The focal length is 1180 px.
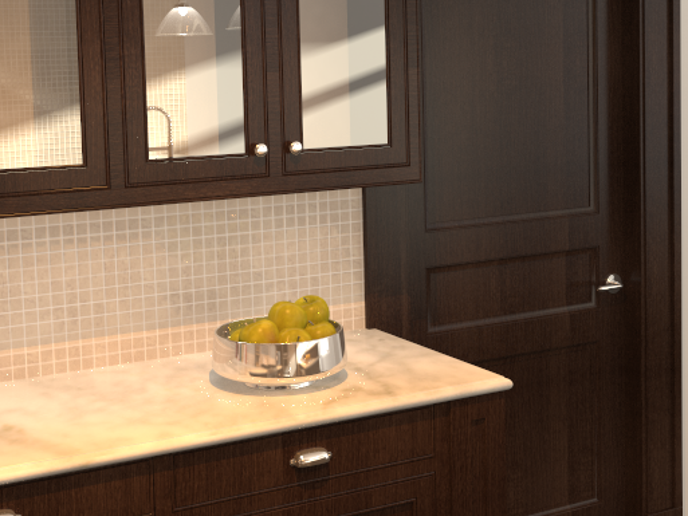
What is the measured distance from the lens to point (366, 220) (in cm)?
325

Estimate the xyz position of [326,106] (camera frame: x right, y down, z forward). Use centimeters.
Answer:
(-4, -37, 283)

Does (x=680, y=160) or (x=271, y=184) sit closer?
(x=271, y=184)

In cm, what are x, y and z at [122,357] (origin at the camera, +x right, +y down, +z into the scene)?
(-55, 25, 298)

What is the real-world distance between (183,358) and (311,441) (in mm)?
581

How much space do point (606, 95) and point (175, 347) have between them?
63.5 inches

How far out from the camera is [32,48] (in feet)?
8.11

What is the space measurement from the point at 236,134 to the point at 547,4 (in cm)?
132

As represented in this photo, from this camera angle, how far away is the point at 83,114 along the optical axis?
2.54 m

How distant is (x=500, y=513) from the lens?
9.32 ft

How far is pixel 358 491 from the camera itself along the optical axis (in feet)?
8.70

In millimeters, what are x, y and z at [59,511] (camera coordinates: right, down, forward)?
(-548, 485, 2323)

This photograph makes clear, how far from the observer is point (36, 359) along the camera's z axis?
287cm

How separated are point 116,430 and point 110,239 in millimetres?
626

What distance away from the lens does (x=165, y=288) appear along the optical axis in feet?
9.88

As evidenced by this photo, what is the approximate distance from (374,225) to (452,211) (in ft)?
1.16

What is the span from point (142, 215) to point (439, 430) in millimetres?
900

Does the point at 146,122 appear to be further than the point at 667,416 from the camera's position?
No

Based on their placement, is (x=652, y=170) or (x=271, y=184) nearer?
(x=271, y=184)

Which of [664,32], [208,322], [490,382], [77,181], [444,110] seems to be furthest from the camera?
[664,32]

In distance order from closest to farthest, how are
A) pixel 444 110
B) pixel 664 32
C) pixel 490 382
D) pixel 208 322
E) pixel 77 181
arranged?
pixel 77 181, pixel 490 382, pixel 208 322, pixel 444 110, pixel 664 32

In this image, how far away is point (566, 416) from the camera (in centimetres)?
383

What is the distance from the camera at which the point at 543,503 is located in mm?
3833
